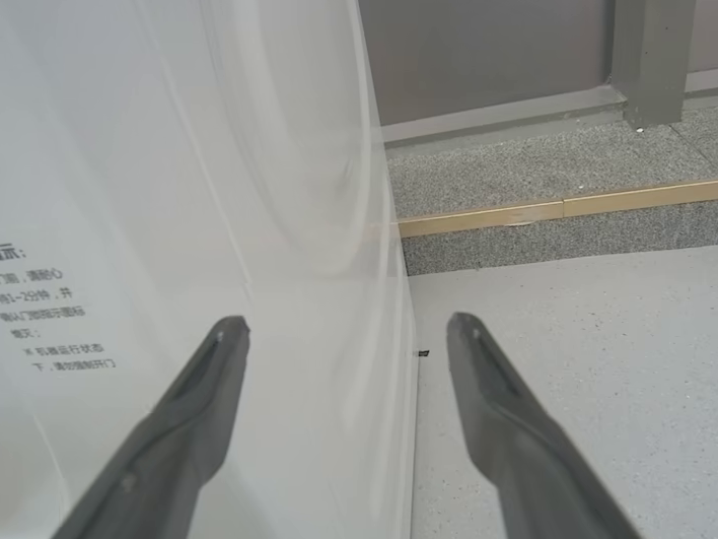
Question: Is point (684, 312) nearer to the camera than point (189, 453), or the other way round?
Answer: point (189, 453)

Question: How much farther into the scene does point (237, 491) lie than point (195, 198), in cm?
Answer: 2.7 centimetres

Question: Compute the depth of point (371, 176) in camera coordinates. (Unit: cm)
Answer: 51.4 centimetres

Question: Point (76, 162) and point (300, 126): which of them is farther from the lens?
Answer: point (300, 126)

